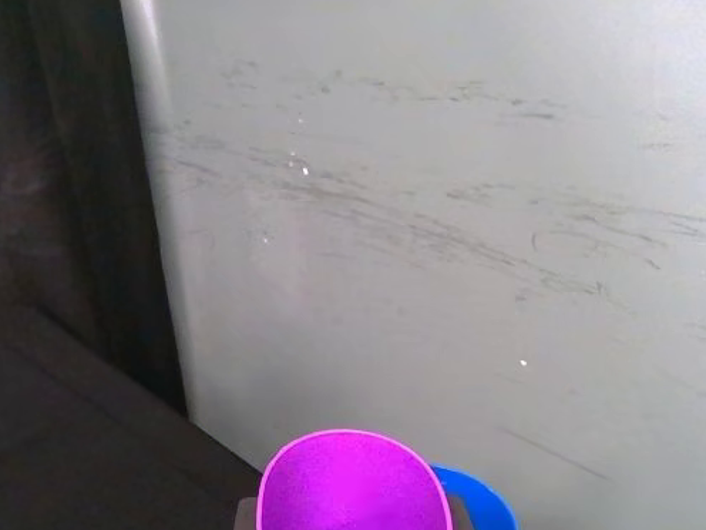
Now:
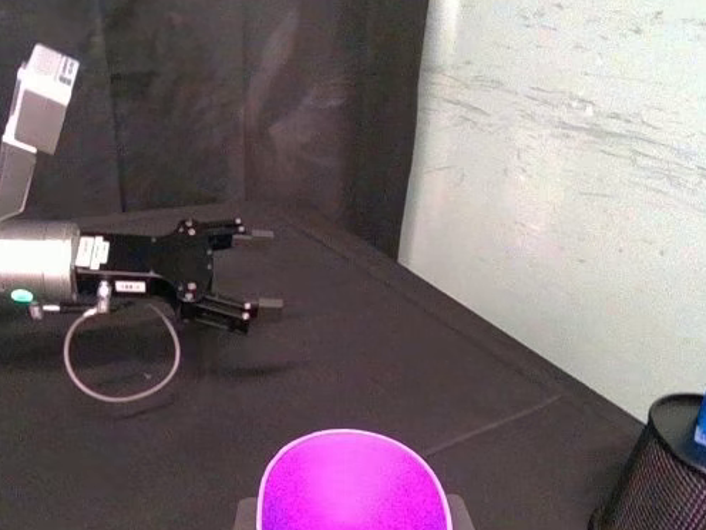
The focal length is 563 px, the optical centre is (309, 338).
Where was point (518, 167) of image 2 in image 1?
[260, 229]
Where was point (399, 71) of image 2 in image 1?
[111, 142]
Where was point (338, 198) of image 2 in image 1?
[76, 289]
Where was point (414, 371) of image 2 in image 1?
out of view
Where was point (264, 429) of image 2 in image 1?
out of view
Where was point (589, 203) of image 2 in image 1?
[328, 263]
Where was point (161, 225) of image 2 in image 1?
out of view
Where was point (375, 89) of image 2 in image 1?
[86, 166]
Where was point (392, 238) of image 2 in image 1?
[159, 313]
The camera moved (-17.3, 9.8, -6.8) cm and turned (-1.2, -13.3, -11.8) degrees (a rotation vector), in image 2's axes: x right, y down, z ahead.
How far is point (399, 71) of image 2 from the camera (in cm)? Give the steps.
In image 1: (111, 142)
Lens distortion: small
Corrected for the turn = (111, 142) rotated by (1.2, 13.3, 11.8) degrees = (290, 116)
Disparity in x = 290 - 399 = -109 px
Pixels from centre = 290 - 309 = -19 px
Depth = (focal length * move right - pixels from centre * move ahead) / disparity = (563 * (-17.3) - (-19) * (-6.8)) / (-109) = (-9739.9 - 129.2) / (-109) = -9869.1 / (-109) = 90.5 cm
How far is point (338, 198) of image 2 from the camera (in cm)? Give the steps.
In image 1: (76, 289)
Lens distortion: small
Corrected for the turn = (76, 289) rotated by (1.2, 13.3, 11.8) degrees = (232, 250)
Disparity in x = 232 - 338 = -106 px
Pixels from centre = 232 - 309 = -77 px
Depth = (focal length * move right - pixels from centre * move ahead) / disparity = (563 * (-17.3) - (-77) * (-6.8)) / (-106) = (-9739.9 - 523.6) / (-106) = -10263.5 / (-106) = 96.8 cm
